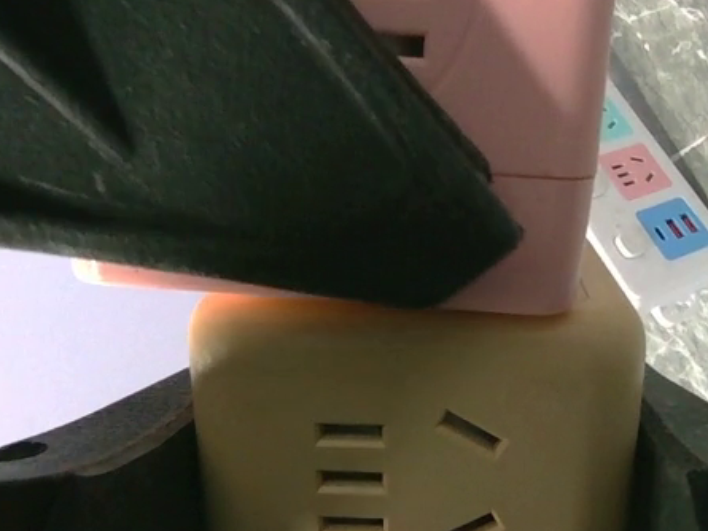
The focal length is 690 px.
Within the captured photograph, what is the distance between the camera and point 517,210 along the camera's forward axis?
73mm

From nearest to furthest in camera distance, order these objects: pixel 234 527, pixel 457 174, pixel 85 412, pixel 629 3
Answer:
pixel 457 174, pixel 234 527, pixel 629 3, pixel 85 412

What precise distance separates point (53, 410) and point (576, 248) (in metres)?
0.694

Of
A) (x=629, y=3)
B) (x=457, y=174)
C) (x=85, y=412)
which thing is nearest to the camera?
(x=457, y=174)

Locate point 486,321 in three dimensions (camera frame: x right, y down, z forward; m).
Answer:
(0.015, 0.006, 0.078)

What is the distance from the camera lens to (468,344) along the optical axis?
0.077m

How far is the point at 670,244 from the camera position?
34.9 cm

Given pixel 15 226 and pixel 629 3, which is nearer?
pixel 15 226

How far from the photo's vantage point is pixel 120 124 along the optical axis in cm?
6.5

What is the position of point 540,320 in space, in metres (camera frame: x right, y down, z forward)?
(0.022, 0.006, 0.078)

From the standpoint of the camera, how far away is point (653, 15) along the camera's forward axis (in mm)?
378

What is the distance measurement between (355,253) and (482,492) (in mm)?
37

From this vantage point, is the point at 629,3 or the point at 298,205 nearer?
the point at 298,205

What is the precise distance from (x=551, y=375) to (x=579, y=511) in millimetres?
19

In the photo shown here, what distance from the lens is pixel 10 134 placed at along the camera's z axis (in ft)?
0.219

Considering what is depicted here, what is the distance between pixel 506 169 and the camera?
0.236 feet

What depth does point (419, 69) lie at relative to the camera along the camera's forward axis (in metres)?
0.071

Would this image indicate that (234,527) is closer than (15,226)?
No

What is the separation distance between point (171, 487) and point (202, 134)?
45 millimetres

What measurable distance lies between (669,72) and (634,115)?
0.106 feet

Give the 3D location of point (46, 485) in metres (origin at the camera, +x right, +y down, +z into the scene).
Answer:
(-0.026, 0.019, 0.063)

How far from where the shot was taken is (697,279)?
343 mm
